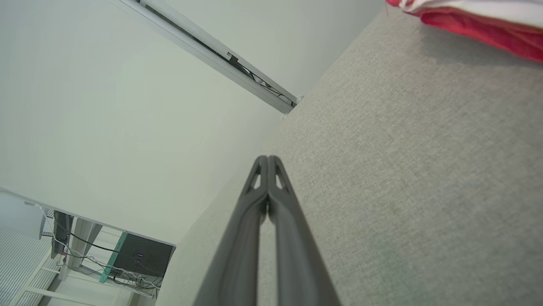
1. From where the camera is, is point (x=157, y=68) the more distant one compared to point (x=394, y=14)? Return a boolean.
True
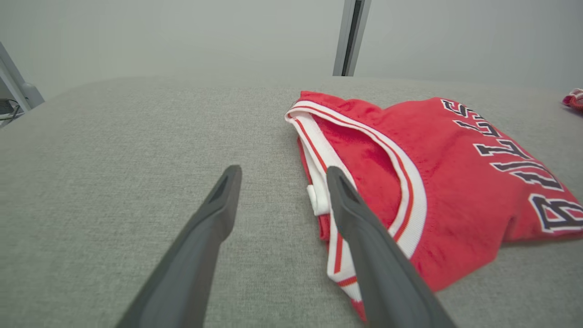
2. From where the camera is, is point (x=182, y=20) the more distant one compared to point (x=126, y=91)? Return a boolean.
True
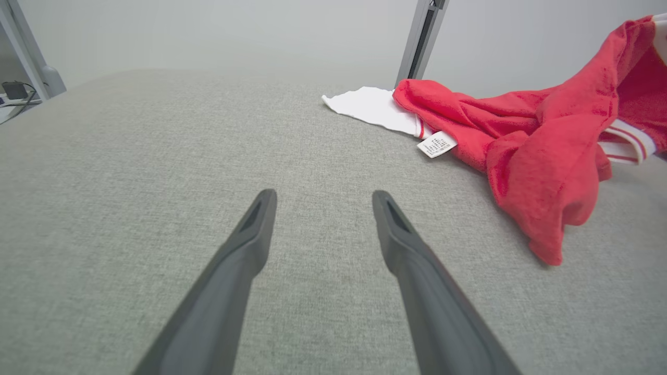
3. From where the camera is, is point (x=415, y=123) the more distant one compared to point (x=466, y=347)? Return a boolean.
True
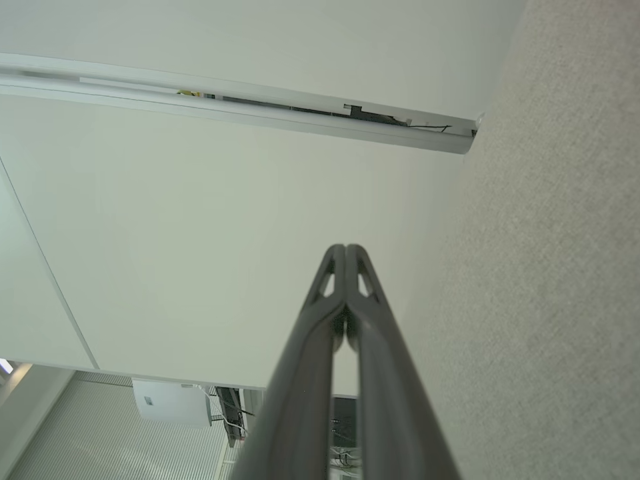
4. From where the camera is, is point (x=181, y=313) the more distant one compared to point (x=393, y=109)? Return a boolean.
True
